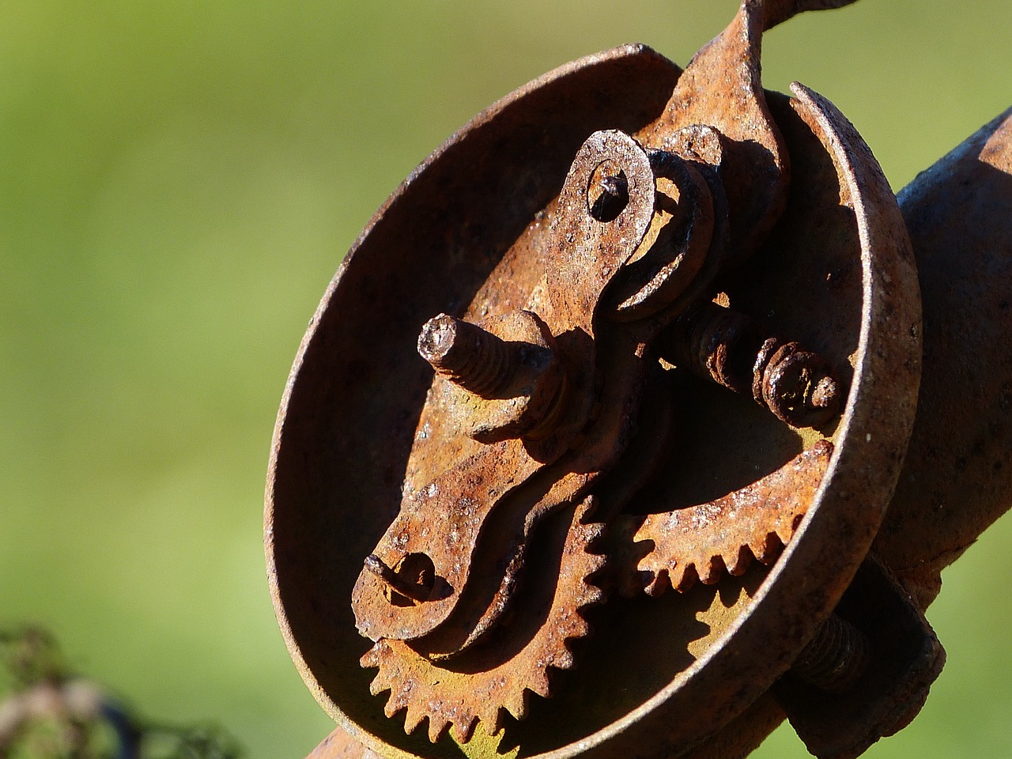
Looking through the camera, the small gear at column 506, row 643 is about 38.3 centimetres away.
The distance from the camera to the metal screw at column 753, row 364 comes out to 37.2 centimetres.
The estimated depth of the screw thread at column 466, row 354 from the camera is 37.0 centimetres.
Looking through the camera, pixel column 616, row 611 is about 38.3 centimetres away.
